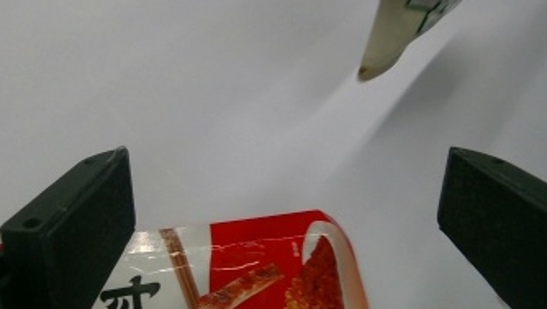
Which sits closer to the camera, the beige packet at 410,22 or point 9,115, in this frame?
The beige packet at 410,22.
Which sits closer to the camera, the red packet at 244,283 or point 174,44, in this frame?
The red packet at 244,283.
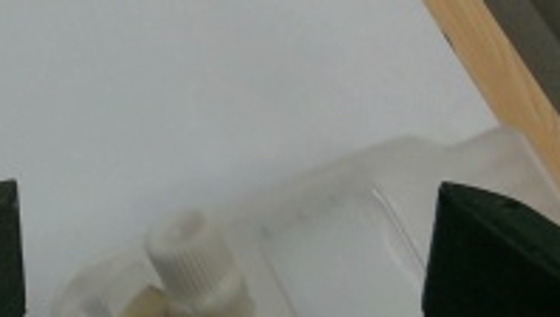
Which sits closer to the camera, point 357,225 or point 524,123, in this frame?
Point 357,225.
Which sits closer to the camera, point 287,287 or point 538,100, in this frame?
Point 287,287.
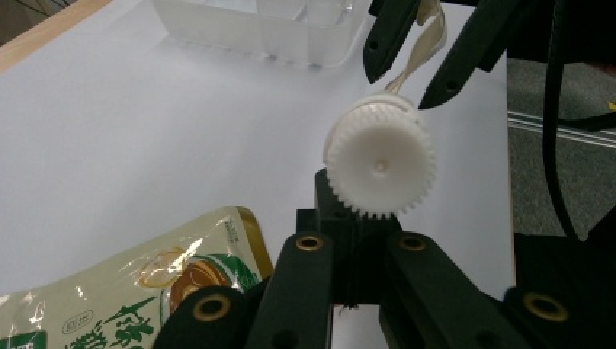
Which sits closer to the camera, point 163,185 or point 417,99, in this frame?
Point 163,185.
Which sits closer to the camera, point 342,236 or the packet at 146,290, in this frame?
Point 342,236.
